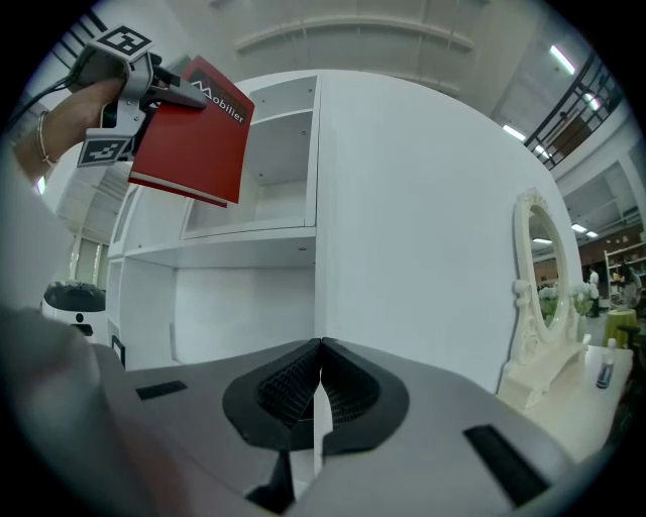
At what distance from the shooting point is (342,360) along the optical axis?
3.09 inches

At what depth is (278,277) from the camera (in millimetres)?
450

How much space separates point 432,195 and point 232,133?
58.7 centimetres

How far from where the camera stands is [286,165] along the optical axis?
43.4 centimetres

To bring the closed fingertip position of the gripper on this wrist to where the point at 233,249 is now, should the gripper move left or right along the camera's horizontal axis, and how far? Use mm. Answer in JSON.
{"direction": "left", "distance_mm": 160}

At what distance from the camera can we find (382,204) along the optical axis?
444 mm

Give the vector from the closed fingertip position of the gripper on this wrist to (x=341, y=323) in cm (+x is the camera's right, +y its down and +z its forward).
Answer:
(5.7, 11.7, 28.5)

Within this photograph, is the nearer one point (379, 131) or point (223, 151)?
point (223, 151)

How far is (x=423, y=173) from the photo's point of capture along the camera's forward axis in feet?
1.500

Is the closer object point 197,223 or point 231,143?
point 231,143

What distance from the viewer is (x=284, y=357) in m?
0.074

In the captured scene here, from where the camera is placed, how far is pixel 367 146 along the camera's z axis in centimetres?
49.8

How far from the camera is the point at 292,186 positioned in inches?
19.99

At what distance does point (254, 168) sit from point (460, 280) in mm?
744

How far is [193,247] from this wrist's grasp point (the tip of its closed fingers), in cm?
28.8

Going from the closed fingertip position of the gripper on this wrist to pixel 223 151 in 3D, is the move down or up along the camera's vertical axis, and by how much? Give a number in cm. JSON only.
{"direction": "up", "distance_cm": 24.0}

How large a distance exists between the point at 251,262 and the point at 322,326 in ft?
0.928

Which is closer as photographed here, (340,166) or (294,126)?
(294,126)

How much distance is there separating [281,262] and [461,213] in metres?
0.614

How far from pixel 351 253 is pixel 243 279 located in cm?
35.2

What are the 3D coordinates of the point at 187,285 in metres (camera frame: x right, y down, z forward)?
(-0.558, 0.102, 0.502)

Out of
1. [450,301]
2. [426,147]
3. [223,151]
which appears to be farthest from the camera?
[426,147]

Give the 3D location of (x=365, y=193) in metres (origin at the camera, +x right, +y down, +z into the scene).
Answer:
(0.137, -0.216, 0.458)

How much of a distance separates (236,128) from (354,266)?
16.45 inches

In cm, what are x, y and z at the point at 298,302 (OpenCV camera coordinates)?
(-7.1, 12.1, 42.7)

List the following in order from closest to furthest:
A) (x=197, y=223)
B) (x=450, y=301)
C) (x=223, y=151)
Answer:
1. (x=223, y=151)
2. (x=197, y=223)
3. (x=450, y=301)

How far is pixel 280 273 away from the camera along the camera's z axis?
17.77 inches
